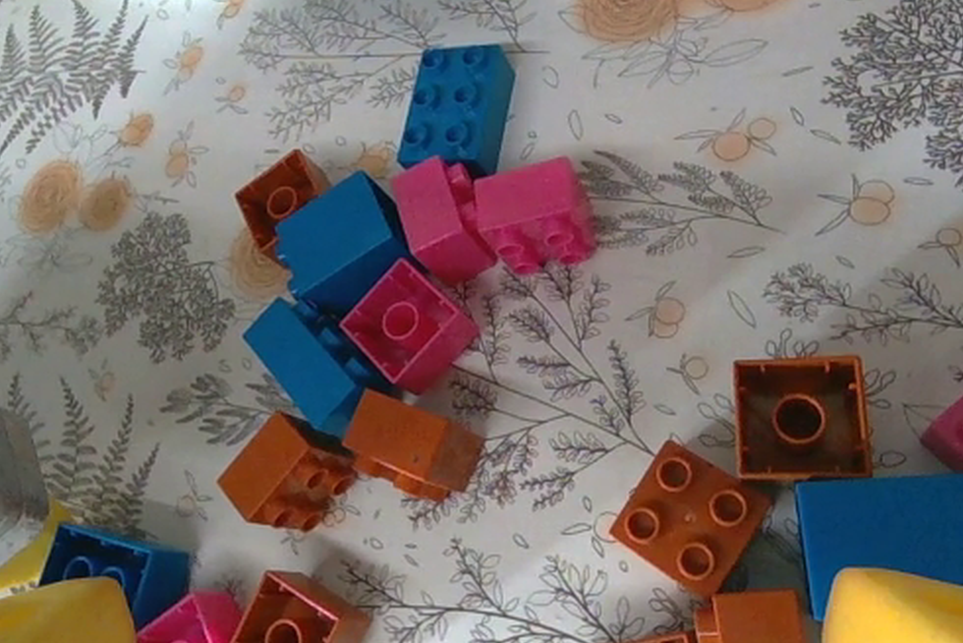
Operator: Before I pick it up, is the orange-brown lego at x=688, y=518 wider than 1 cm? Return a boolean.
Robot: true
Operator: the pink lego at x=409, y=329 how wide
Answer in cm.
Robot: 3.6
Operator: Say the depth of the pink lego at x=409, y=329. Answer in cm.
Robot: 26.0
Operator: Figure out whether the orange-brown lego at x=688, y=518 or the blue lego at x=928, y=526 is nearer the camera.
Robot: blue lego
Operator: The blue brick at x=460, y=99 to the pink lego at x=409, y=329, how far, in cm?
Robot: 8.6
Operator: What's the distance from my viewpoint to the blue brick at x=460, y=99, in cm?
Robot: 27.7
